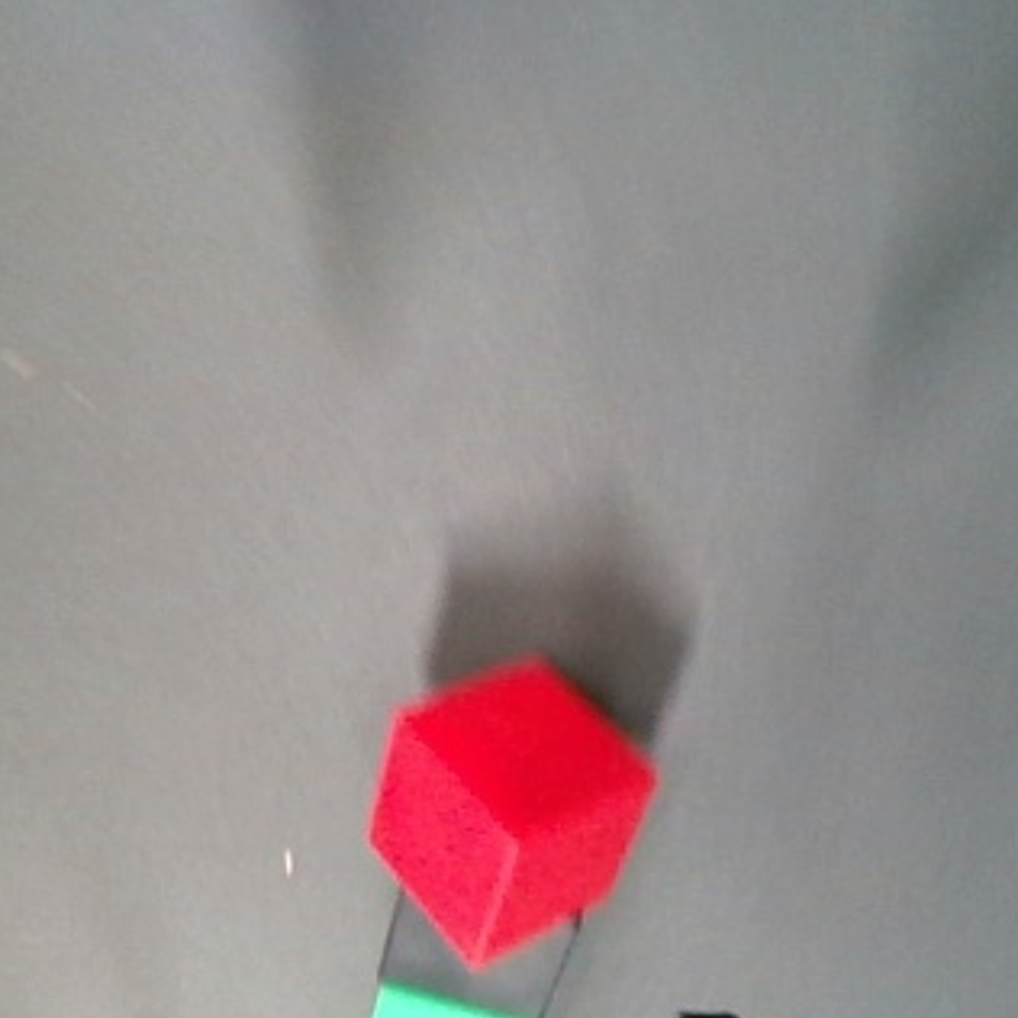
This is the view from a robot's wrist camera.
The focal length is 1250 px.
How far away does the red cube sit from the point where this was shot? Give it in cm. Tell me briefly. About 21.2 cm.
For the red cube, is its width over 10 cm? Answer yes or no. No
